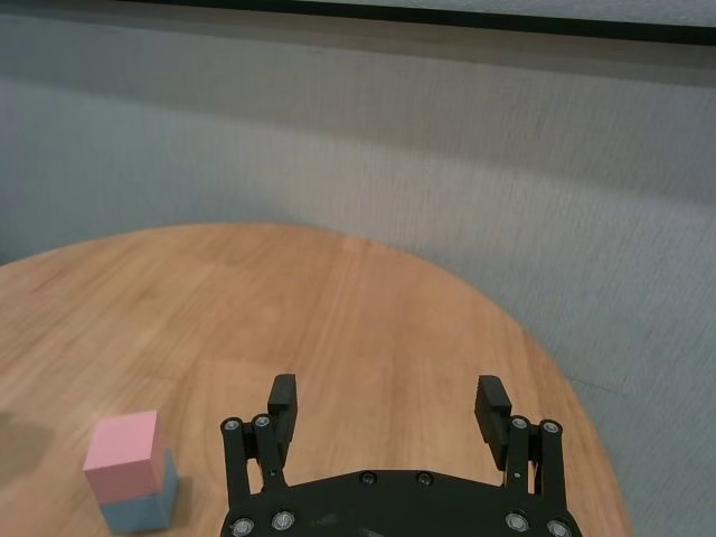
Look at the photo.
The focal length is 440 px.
(1) Is the separation between pixel (436, 256) and the camera under 70cm?
Solution: yes
(2) I'd like the distance from the camera to the pink block at pixel (125, 453). Answer in centimeters. Just the number.
Solution: 21.5
(3) What distance is pixel (642, 262) from the camera at in centimeters? Just the number.
Solution: 42.4
(4) In this photo, does pixel (589, 348) lie less than 20cm from the point the shot was taken from?
Solution: no
(5) Farther one, pixel (294, 274) or pixel (455, 452)?
Solution: pixel (294, 274)
(6) What's the depth to pixel (394, 401) in centimeters? Just the number.
Solution: 32.8
